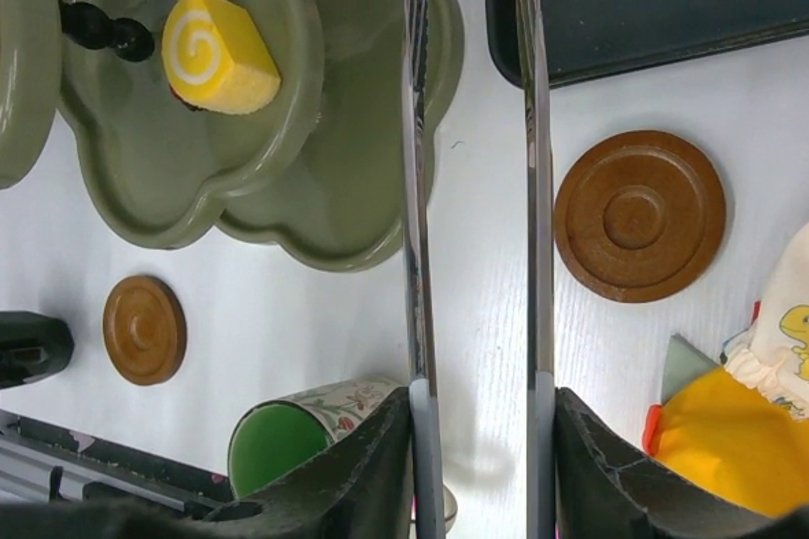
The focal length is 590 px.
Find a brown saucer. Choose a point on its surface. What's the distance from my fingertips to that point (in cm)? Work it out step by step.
Where the fingertips would meet: pixel (482, 398), depth ~ 15.0 cm
Brown saucer: pixel (639, 218), depth ~ 38.1 cm
Forward = object depth - fingertip depth = 38.1 - 15.0 = 23.1 cm
Right of the fingertips ~ 9.8 cm
Down from the fingertips ~ -8.9 cm
Total distance = sqrt(forward**2 + right**2 + down**2) = sqrt(23.1**2 + 9.8**2 + (-8.9)**2) = 26.6 cm
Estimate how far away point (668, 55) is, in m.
0.36
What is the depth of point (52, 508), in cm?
3.5
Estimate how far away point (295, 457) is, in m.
0.40
